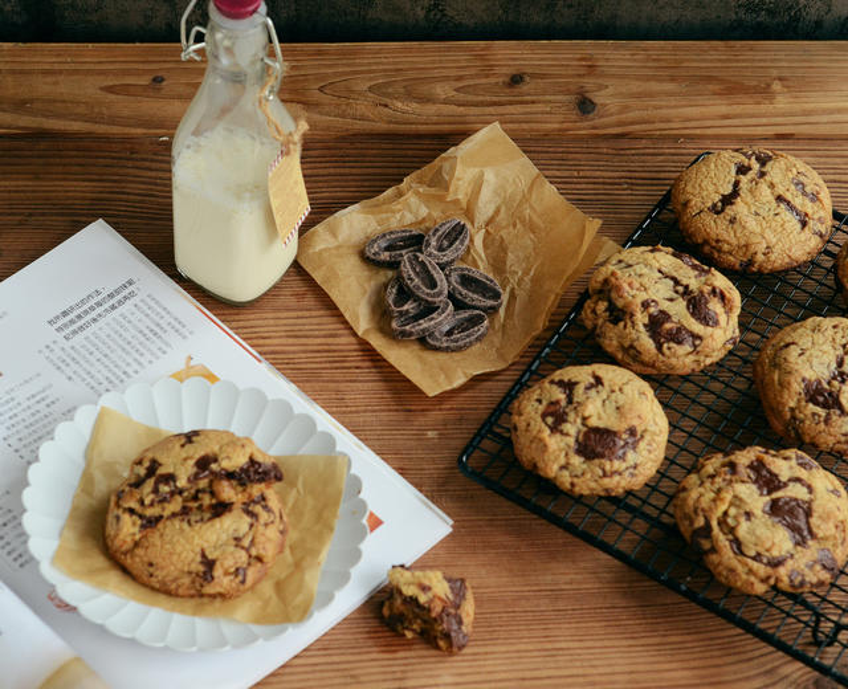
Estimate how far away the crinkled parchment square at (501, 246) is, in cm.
76.9
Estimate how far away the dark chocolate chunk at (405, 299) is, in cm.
73.7
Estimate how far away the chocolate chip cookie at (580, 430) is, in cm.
66.2
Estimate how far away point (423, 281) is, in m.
0.741
